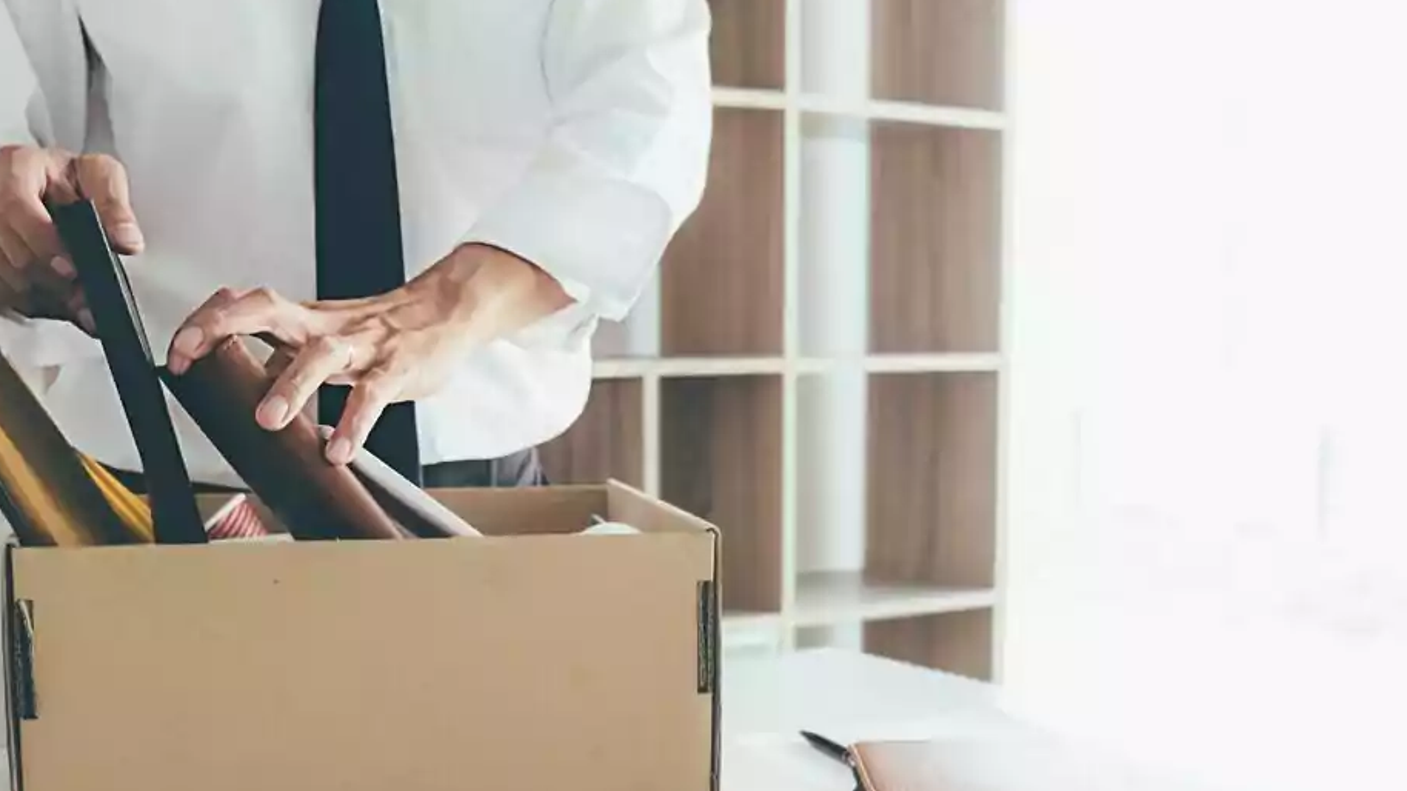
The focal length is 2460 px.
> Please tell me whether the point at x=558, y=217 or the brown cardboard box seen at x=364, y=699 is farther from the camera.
The point at x=558, y=217
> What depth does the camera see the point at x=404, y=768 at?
146.7 centimeters
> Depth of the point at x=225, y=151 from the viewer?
214.4 centimeters
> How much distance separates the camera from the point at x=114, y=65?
211.4 centimeters
